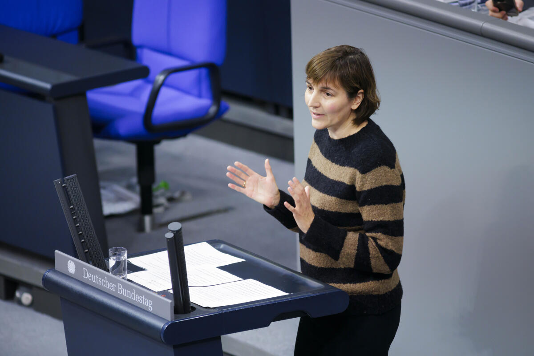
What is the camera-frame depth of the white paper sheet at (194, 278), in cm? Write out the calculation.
Edge pixels: (133, 281), (239, 277)
Physical span parallel to the image plane ≈ 28.1 cm
Span in the image = √((239 − 133)² + (281 − 277)²) = 106 px
Focal length ≈ 2940 px
Depth = focal length × physical span / span in the image = 2940 × 28.1 / 106 = 779.4 cm
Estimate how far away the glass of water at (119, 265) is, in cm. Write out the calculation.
Edge pixels: (118, 246), (117, 277)
Physical span parallel to the image plane ≈ 8.1 cm
Span in the image = √((118 − 117)² + (277 − 246)²) = 31 px
Depth = focal length × physical span / span in the image = 2940 × 8.1 / 31 = 768.2 cm
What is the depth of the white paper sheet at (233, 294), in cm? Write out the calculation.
Edge pixels: (191, 301), (280, 289)
Physical span parallel to the image plane ≈ 23.2 cm
Span in the image = √((280 − 191)² + (301 − 289)²) = 90 px
Depth = focal length × physical span / span in the image = 2940 × 23.2 / 90 = 757.9 cm
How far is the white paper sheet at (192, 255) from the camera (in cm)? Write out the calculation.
Edge pixels: (128, 261), (232, 255)
Physical span parallel to the image plane ≈ 28.1 cm
Span in the image = √((232 − 128)² + (261 − 255)²) = 104 px
Depth = focal length × physical span / span in the image = 2940 × 28.1 / 104 = 794.4 cm
